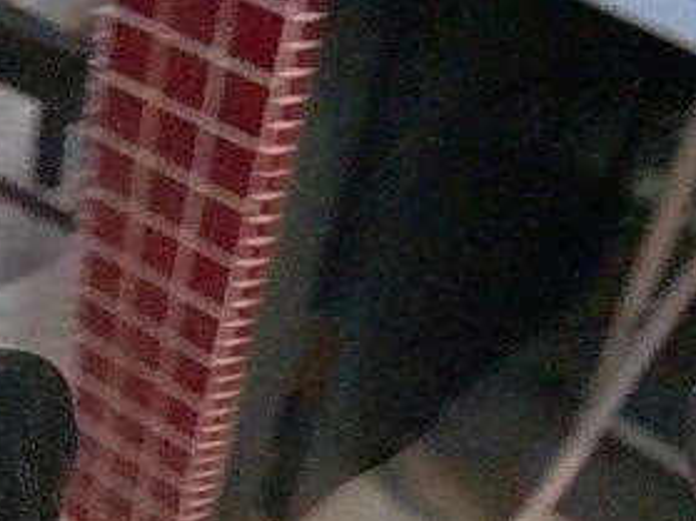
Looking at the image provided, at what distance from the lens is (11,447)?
0.266 ft

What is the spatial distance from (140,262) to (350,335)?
0.661 ft

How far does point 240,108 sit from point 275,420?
1.126ft

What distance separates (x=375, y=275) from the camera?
0.872 m

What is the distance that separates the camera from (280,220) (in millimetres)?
745

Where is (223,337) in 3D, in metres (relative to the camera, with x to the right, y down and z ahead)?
(-0.097, 0.060, 0.787)

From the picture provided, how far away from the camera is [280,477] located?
99.7 cm

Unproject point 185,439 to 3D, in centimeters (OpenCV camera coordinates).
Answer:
(-13.8, 15.3, 85.9)

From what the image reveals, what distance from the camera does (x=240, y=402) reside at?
2.800 feet

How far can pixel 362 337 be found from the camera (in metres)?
0.924

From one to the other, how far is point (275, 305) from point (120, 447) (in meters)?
0.222

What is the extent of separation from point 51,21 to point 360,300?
39.7 cm

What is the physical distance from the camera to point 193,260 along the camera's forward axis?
0.769 m

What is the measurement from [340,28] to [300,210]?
145 mm

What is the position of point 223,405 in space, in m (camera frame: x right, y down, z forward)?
(-0.103, 0.119, 0.835)

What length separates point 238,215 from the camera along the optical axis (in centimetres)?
72.9

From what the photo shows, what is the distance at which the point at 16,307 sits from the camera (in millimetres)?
1235
